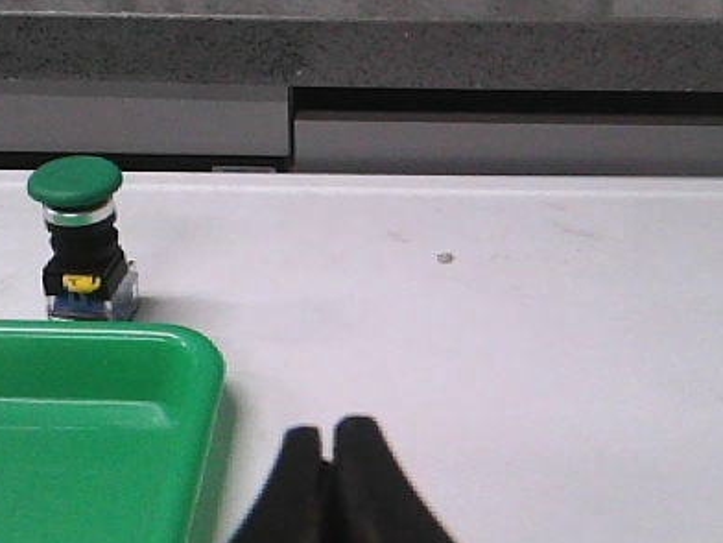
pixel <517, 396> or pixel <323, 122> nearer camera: pixel <517, 396>
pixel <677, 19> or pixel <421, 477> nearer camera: pixel <421, 477>
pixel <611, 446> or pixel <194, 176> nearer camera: pixel <611, 446>
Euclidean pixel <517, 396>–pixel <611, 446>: 42 millimeters
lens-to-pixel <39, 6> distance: 493 millimeters
